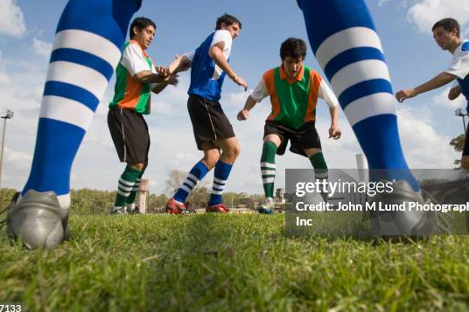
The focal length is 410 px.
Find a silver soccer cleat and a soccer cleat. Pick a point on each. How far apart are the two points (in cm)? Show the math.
Silver soccer cleat: pixel (38, 219), depth ~ 68.0 cm
Soccer cleat: pixel (402, 217), depth ~ 71.4 cm
Offset across the image ~ 61.6 cm
Depth offset = 71.4 - 68.0 = 3.4 cm
Total distance = sqrt(offset across the image**2 + depth offset**2) = sqrt(61.6**2 + 3.4**2) = 61.7 cm
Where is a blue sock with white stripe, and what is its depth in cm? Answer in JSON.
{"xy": [79, 73], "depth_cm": 77.1}
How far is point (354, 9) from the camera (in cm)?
81.1
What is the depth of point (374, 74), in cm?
79.5
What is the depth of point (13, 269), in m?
0.565
